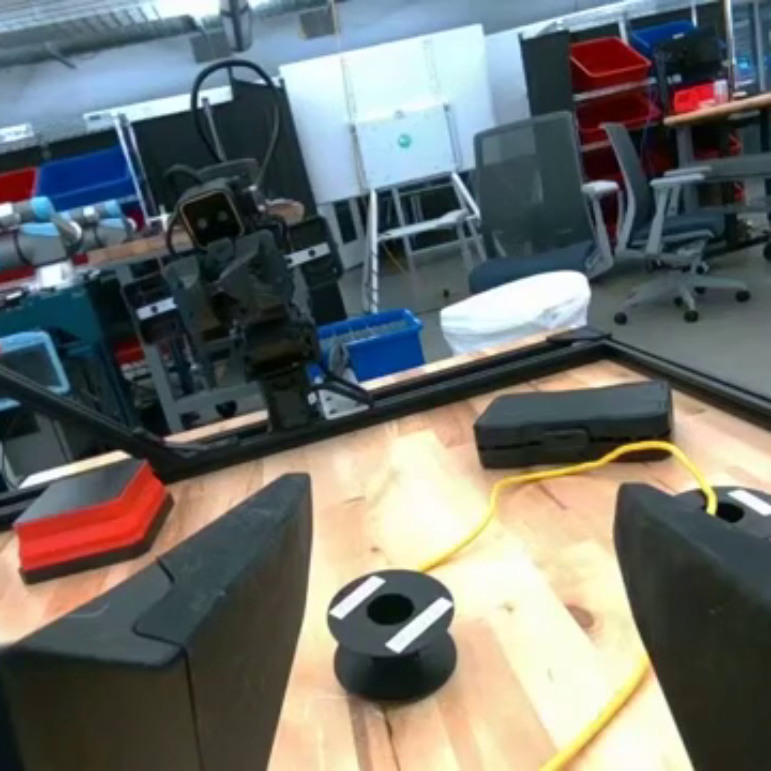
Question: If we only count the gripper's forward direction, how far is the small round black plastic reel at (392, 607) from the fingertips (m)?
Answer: ~0.217 m

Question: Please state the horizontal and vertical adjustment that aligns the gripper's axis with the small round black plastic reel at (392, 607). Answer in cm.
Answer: 1.8 cm to the left, 18.9 cm down

